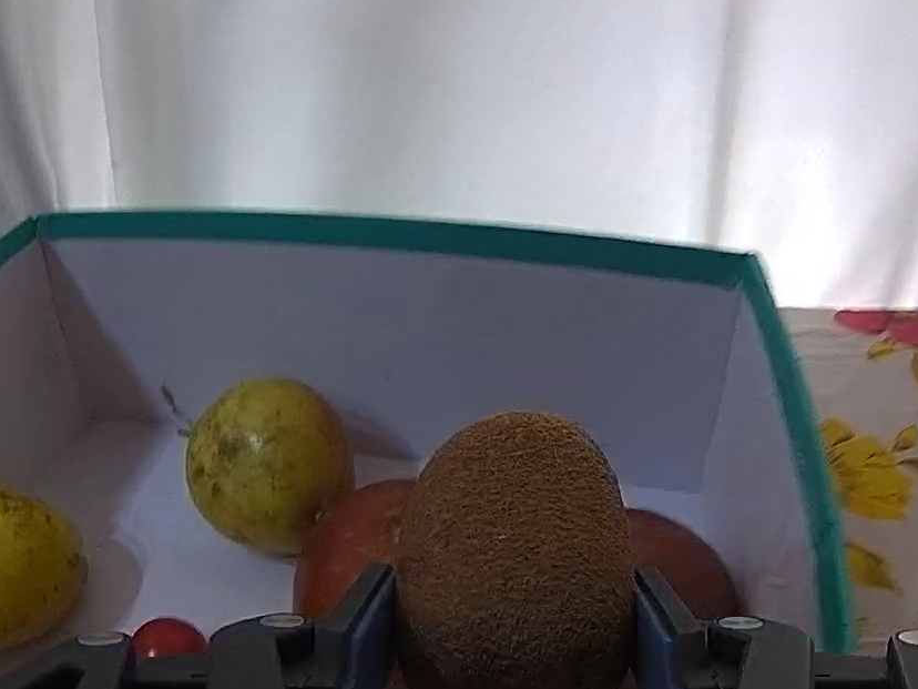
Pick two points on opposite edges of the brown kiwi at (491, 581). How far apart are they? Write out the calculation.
True size ≈ 3.4 cm
Opposite edges: (398, 581), (633, 581)
Apparent size = 633 - 398 = 235 px
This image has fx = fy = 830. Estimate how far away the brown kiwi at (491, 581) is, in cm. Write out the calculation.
Distance from the camera = focal length * true size / apparent size = 830 * 3.4 / 235 = 12.0 cm
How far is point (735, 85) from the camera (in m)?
0.382
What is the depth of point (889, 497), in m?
0.330
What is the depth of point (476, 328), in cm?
30.2
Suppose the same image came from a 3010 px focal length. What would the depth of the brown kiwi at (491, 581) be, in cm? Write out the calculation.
Distance from the camera = focal length * true size / apparent size = 3010 * 3.4 / 235 = 43.5 cm
